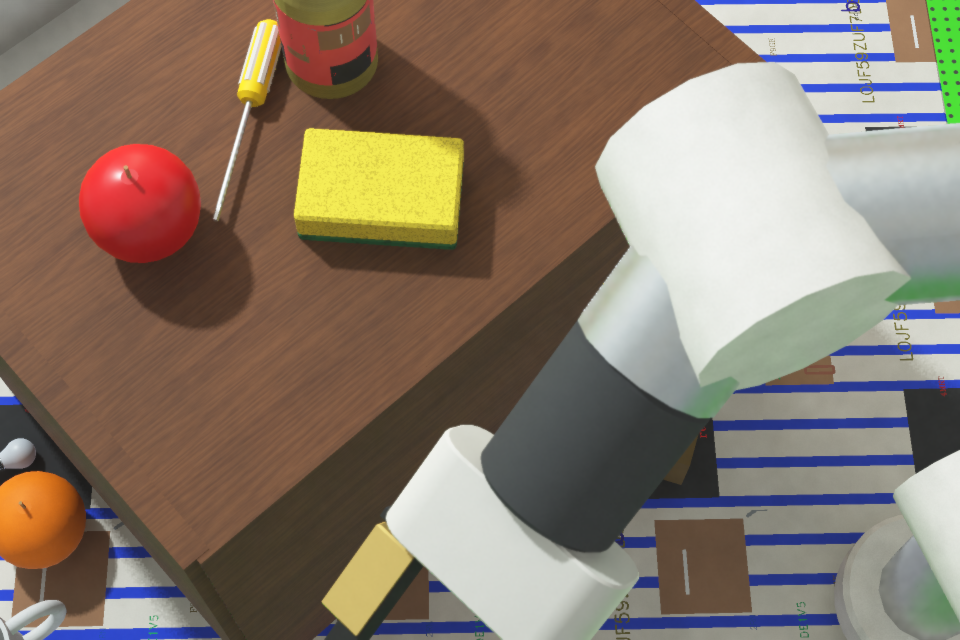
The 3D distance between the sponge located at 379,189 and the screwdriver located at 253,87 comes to 11 centimeters.
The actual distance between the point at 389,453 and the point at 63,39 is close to 58 centimeters.
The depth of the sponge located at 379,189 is 85 centimeters.
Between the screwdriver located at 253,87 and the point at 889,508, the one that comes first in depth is the screwdriver located at 253,87.
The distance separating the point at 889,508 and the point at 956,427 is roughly 9 centimeters.
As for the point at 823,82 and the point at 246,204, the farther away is the point at 823,82.
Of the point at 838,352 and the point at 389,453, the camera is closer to the point at 389,453.
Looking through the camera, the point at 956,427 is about 117 centimeters away.
